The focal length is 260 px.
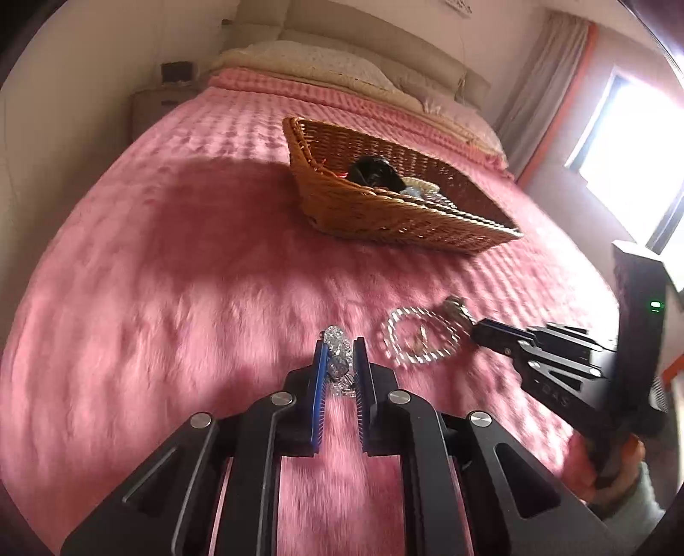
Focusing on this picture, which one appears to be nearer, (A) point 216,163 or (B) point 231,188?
(B) point 231,188

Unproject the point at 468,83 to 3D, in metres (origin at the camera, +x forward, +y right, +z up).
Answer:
(1.418, 0.978, 1.543)

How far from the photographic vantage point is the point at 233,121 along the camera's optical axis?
0.373 metres

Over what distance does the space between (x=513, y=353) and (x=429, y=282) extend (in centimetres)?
10.3

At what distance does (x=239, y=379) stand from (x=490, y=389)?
0.589 feet

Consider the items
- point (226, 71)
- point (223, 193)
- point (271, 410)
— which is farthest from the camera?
point (226, 71)

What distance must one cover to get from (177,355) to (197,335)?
16 millimetres

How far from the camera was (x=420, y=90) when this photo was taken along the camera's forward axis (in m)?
1.082

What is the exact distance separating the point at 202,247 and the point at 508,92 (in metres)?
2.809

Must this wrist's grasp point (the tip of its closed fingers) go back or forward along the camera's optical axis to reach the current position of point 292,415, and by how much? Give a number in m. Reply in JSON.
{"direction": "back", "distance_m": 0.058}

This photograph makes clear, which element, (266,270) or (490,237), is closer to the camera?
(266,270)

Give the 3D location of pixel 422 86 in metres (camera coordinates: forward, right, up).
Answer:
(1.129, 0.451, 1.113)

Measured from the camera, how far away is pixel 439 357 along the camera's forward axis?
6.97 inches

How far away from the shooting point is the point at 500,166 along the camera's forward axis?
130.0 centimetres

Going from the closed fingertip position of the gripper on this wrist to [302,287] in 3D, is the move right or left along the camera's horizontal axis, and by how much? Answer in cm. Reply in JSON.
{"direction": "left", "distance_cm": 2.7}

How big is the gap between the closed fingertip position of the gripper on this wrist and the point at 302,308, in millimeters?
47

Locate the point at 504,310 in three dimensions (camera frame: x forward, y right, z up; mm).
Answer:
(251, 180, -30)

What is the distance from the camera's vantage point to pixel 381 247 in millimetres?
241

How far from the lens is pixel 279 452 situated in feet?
0.207

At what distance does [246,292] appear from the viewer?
6.23 inches

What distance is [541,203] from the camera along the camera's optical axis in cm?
165.7

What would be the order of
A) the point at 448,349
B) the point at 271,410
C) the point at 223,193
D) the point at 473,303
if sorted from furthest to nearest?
the point at 473,303 → the point at 223,193 → the point at 448,349 → the point at 271,410

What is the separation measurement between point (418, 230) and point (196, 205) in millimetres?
197

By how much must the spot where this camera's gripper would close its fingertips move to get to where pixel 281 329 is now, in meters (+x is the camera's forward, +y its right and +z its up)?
(0.019, -0.036, 0.008)

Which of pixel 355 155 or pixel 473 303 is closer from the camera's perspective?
pixel 473 303

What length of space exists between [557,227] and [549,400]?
132.8cm

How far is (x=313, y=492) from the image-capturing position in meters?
0.094
